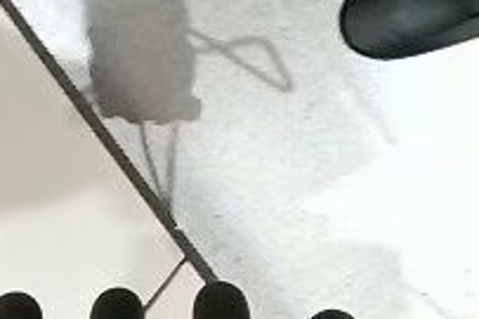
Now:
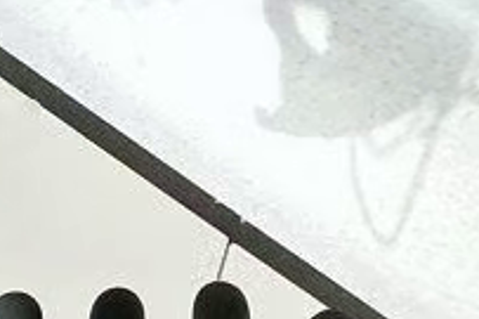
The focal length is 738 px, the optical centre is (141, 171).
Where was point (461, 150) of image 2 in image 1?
[449, 245]
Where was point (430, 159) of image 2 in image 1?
[414, 245]
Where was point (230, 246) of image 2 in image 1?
[182, 262]
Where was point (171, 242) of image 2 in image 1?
[124, 227]
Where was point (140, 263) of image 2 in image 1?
[87, 229]
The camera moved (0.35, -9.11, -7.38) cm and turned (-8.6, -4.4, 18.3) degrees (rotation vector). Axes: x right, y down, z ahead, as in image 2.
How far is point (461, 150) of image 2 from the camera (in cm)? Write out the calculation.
In image 1: (449, 245)
Lens distortion: too large to triangulate
Depth: about 61.1 cm
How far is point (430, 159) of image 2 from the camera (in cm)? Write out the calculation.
In image 1: (414, 245)
Lens distortion: small
Without the rotation = (414, 245) rotated by (8.6, 4.4, -18.3) degrees = (473, 34)
Disparity in y = 34 - 159 = -125 px
Pixels from centre = 34 - 171 = -137 px
Depth = (focal length * move down - pixels from centre * move ahead) / disparity = (738 * (-9.11) - (-137) * (-7.38)) / (-125) = (-6723.18 - 1011.06) / (-125) = -7734.24 / (-125) = 61.9 cm
